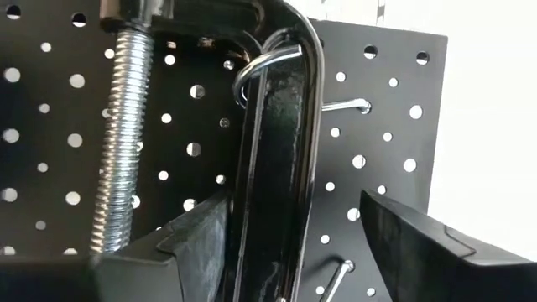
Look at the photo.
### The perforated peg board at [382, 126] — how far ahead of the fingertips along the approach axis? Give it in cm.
2.9

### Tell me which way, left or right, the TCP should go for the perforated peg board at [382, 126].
right

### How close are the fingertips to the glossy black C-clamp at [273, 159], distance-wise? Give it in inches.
0.8

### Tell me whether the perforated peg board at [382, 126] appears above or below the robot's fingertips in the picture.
above

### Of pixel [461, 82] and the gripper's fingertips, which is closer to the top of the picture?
pixel [461, 82]

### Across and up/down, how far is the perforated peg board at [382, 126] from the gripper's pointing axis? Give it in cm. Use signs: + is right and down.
4.2, -2.2

